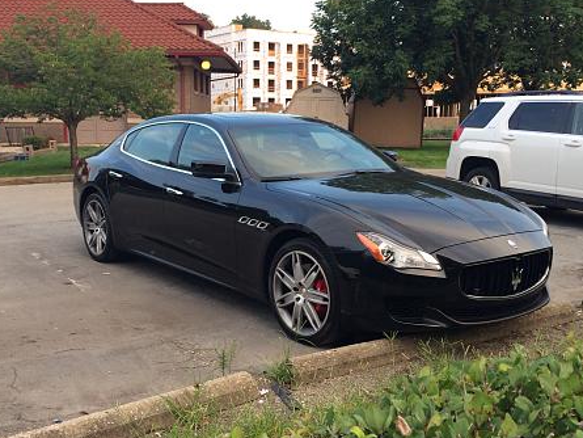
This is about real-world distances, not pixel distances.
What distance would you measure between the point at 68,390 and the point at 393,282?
2053mm

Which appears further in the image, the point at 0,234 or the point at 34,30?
the point at 34,30

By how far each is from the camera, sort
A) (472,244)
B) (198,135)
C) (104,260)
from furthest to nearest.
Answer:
(104,260) > (198,135) > (472,244)

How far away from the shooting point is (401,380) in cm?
246

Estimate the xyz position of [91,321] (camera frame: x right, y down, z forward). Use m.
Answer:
(-1.55, 0.79, 5.58)

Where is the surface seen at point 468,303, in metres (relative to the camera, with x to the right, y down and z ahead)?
(1.12, 0.54, 4.64)

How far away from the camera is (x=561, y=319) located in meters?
5.51

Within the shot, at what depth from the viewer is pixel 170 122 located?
6.89 m

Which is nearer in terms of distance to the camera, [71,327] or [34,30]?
[71,327]

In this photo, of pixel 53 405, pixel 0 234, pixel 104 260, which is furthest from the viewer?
pixel 0 234

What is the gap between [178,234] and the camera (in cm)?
620

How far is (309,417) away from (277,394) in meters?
0.81

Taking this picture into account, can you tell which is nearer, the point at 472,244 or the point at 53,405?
the point at 53,405

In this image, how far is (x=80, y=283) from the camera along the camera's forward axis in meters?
6.78

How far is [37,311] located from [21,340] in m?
0.77

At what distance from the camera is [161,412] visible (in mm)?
3572

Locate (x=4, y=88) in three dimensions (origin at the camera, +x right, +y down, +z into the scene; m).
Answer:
(-6.90, -3.13, 17.44)

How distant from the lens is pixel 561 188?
9.86 meters

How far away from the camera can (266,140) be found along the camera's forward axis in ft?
20.2

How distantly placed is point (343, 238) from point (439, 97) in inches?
1212

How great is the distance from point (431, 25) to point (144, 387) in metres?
26.3

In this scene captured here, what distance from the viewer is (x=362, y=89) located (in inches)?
1177

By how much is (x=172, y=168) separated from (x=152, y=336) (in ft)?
5.90
